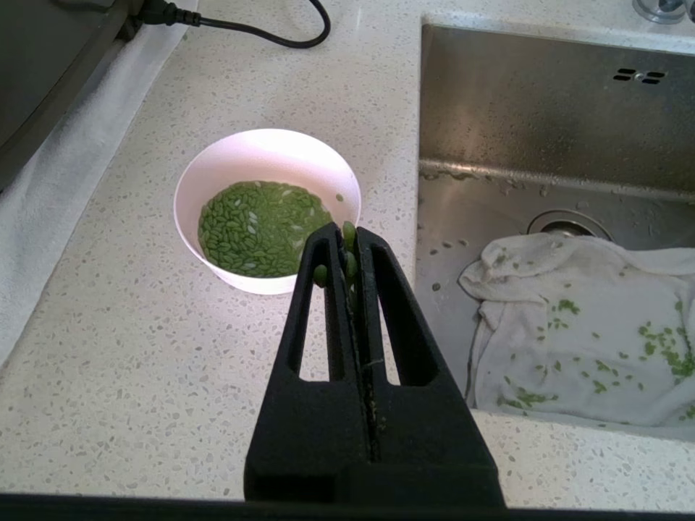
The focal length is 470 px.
(1) Tell me how far into the scene the spot at pixel (x=502, y=21) sits, measured from the camera. Measure in centimeters. Just the number.
Solution: 49.3
(2) Tell me the distance from the viewpoint to the white cloth seen at (x=605, y=341). Measure in centimeters. Just the number.
Solution: 54.1
(3) Find the distance between the spot at pixel (x=625, y=195) and the spot at pixel (x=12, y=446). Measure in centimeters. Just the number.
Solution: 71.0
